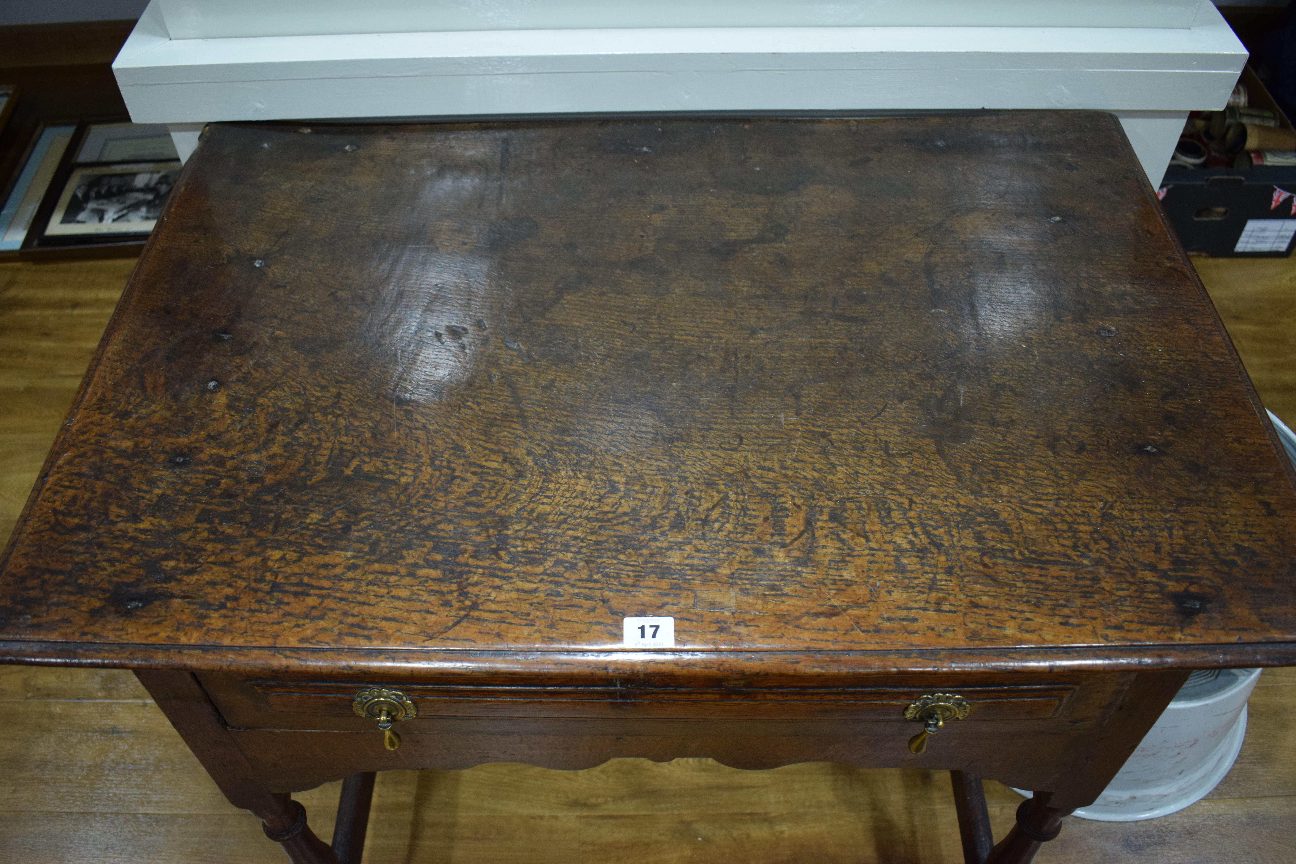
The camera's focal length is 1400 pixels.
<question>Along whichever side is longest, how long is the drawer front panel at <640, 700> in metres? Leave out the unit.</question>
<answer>0.62</answer>
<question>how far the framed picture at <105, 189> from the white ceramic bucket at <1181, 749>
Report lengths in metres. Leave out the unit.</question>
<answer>1.40</answer>
